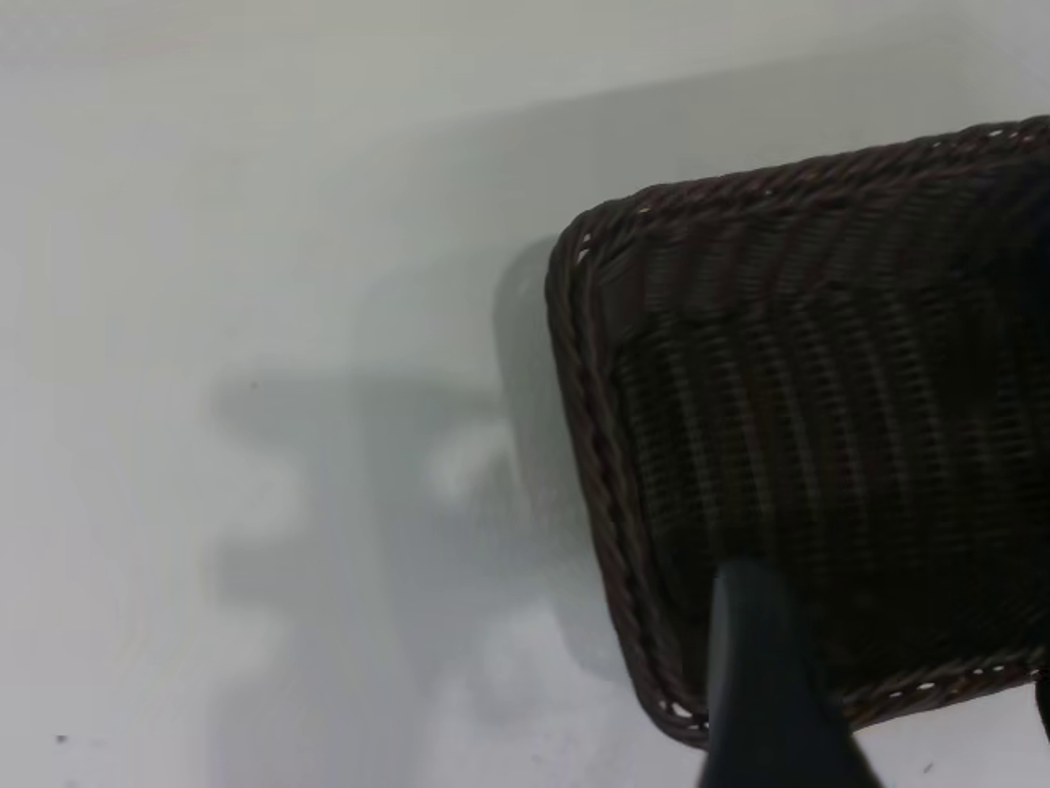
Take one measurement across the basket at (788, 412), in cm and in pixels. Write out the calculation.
Physical span: about 20.5 cm
Opposite edges: (788, 165), (890, 716)
Span in the image = sqrt((890 - 788)^2 + (716 - 165)^2) = 560 px
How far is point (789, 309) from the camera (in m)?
0.442
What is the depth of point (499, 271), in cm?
45.6
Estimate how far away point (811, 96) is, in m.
0.480
